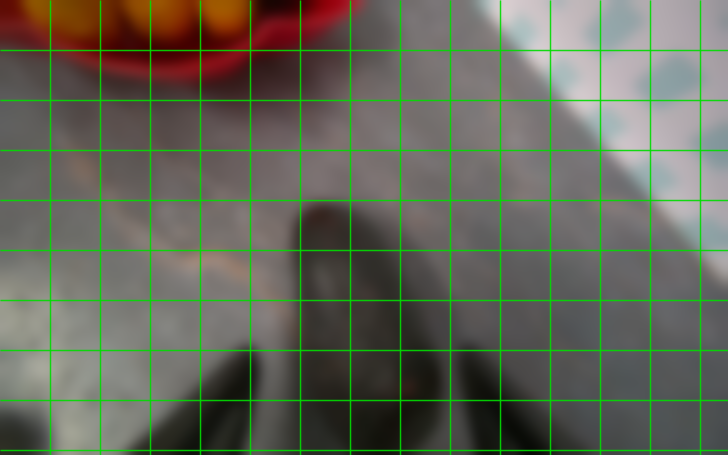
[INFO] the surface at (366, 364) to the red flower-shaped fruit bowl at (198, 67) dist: 0.12 m
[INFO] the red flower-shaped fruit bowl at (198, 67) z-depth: 0.10 m
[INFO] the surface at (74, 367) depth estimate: 0.10 m
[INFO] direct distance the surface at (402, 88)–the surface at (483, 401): 0.18 m
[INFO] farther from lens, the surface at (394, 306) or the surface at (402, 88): the surface at (402, 88)
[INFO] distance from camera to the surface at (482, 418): 0.08 m
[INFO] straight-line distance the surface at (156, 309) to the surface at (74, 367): 0.03 m
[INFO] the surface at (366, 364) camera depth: 0.08 m
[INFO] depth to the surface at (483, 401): 0.08 m
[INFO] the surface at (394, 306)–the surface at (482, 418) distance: 0.04 m
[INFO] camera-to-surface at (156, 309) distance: 0.12 m
